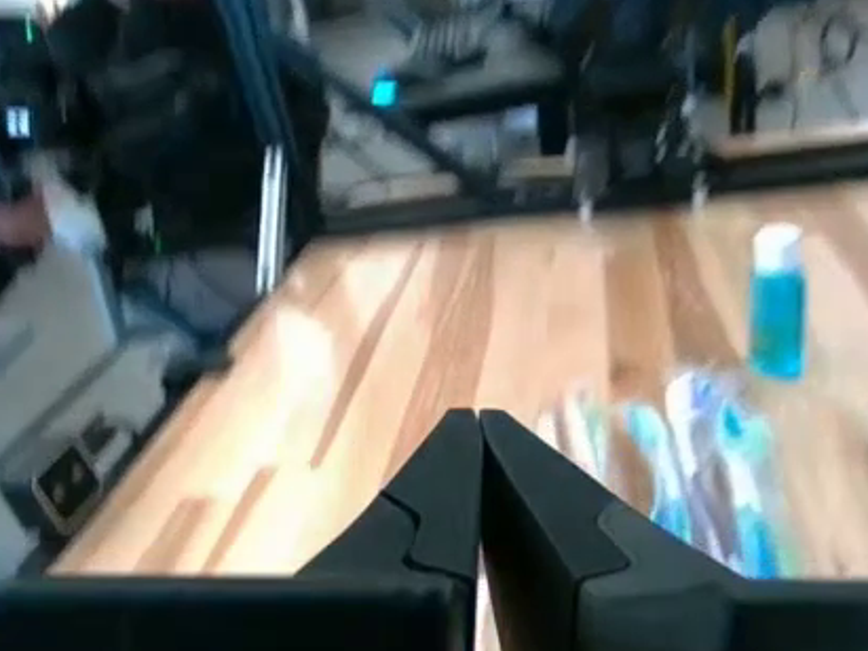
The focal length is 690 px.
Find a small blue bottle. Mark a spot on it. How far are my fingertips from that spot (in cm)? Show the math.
Where the fingertips would meet: at (478, 435), depth ~ 10.9 cm
Small blue bottle: at (780, 273), depth ~ 39.0 cm
Forward = object depth - fingertip depth = 39.0 - 10.9 = 28.1 cm
Right of the fingertips ~ 20.0 cm
Down from the fingertips ~ -4.4 cm
Total distance = sqrt(forward**2 + right**2 + down**2) = sqrt(28.1**2 + 20.0**2 + (-4.4)**2) = 34.8 cm
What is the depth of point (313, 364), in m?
0.543
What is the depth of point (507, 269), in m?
0.620
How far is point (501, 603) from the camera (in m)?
0.087
